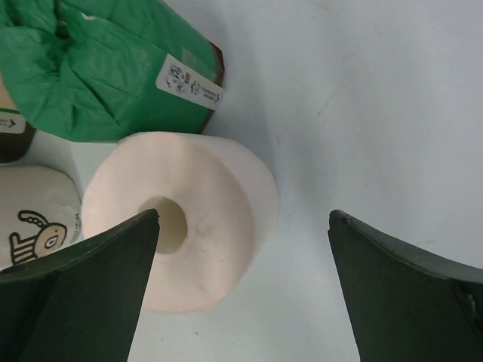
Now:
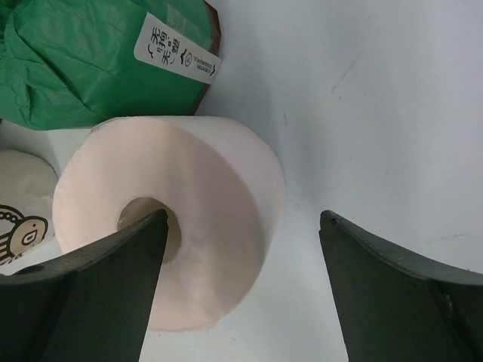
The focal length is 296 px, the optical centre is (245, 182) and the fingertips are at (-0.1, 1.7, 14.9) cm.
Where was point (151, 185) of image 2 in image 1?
[165, 187]
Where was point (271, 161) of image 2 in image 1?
[266, 175]
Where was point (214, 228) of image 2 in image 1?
[215, 222]
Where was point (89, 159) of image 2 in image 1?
[115, 166]
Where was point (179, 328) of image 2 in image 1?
[182, 310]
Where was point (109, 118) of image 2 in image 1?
[132, 133]
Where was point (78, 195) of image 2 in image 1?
[105, 196]
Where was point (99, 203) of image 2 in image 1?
[121, 202]
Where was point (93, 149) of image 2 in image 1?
[119, 158]
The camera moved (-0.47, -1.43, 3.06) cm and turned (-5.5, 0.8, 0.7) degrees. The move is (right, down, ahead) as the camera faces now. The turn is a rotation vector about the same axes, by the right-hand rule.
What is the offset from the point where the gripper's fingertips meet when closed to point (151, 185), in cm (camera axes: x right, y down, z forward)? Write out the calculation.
Same point in image 1: (165, 187)
Lens distortion: small
With the camera's turn undone = (165, 187) rotated by (5.5, -0.8, -0.7) degrees = (160, 160)
Parallax in y = 160 - 185 = -25 px
Pixels from centre = 160 - 182 = -22 px
Depth = (focal length * move down - pixels from centre * move ahead) / parallax = (296 * (-1.43) - (-22) * 3.06) / (-25) = (-423.28 - (-67.32)) / (-25) = -355.96 / (-25) = 14.2 cm
Right of the camera = (x - centre x) * depth / focal length = (151 - 245) * 14.2 / 296 = -4.5 cm
Down from the camera = (y - centre y) * depth / focal length = (185 - 182) * 14.2 / 296 = 0.1 cm
Offset = (right, down, depth) - fingertips = (-4.5, 0.1, 14.2) - (-0.1, 1.7, 14.9) = (-4.4, -1.6, -0.7) cm
Between the fingers? maybe
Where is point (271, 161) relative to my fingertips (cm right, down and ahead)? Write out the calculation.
Same point in image 1: (266, 175)
Lens distortion: small
With the camera's turn undone = (266, 175) rotated by (5.5, -0.8, -0.7) degrees = (262, 146)
Parallax in y = 146 - 161 = -15 px
Pixels from centre = 146 - 182 = -36 px
Depth = (focal length * move down - pixels from centre * move ahead) / parallax = (296 * (-1.43) - (-36) * 3.06) / (-15) = (-423.28 - (-110.16)) / (-15) = -313.12 / (-15) = 20.9 cm
Right of the camera = (x - centre x) * depth / focal length = (271 - 245) * 20.9 / 296 = 1.8 cm
Down from the camera = (y - centre y) * depth / focal length = (161 - 182) * 20.9 / 296 = -1.5 cm
Offset = (right, down, depth) - fingertips = (1.8, -1.5, 20.9) - (-0.1, 1.7, 14.9) = (1.9, -3.2, 6.0) cm
Between the fingers? no
